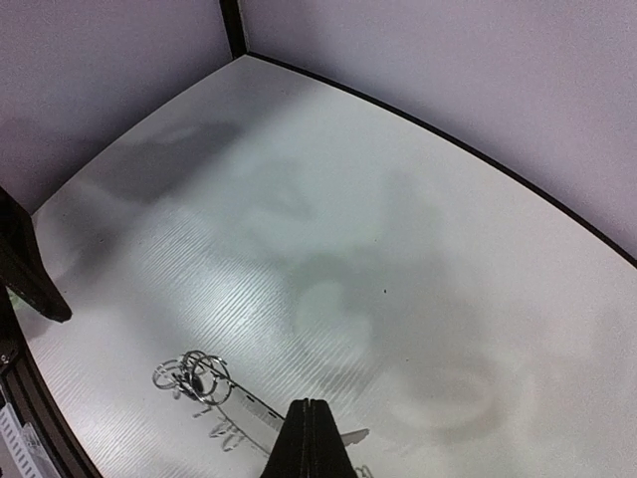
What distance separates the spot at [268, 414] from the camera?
about 0.333 meters

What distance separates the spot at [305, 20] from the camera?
about 0.579 meters

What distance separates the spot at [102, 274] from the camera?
about 0.435 meters

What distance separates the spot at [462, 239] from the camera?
about 0.429 meters

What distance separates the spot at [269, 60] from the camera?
about 0.723 meters

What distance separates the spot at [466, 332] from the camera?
about 0.363 meters

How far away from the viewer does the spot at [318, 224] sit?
about 0.455 meters

